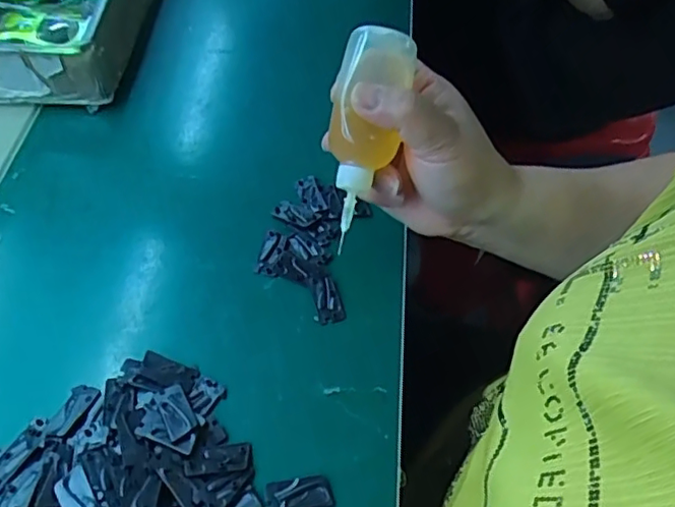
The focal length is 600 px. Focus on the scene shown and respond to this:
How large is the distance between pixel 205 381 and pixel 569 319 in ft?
0.678

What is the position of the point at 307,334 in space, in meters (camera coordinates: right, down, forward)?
(-0.019, 0.051, 0.379)

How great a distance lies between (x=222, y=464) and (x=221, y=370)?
0.057 m

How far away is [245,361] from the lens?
36.6 centimetres

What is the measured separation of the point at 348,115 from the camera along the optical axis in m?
0.323

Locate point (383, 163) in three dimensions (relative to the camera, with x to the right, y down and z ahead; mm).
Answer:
(26, -50, 339)

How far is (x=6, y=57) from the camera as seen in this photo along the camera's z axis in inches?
18.13

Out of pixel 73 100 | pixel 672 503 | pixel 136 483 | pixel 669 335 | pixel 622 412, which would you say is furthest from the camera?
pixel 73 100

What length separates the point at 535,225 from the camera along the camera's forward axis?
36.8 cm

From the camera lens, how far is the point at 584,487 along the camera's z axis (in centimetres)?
21.6

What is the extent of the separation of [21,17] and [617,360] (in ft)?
1.659

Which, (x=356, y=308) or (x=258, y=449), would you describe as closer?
(x=258, y=449)

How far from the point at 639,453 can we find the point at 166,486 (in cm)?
22.7

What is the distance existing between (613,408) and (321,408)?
180mm

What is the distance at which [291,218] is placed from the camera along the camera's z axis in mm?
423

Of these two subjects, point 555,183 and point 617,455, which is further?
point 555,183

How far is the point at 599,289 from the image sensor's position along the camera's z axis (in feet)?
0.901

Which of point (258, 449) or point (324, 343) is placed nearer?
point (258, 449)

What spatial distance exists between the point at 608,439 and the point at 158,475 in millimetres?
221

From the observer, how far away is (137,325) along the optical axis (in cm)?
37.7

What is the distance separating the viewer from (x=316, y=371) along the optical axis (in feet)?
1.197

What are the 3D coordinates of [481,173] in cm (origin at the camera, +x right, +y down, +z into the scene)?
(8.1, -4.5, 34.2)

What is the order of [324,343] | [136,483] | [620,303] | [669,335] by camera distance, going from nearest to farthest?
[669,335] → [620,303] → [136,483] → [324,343]
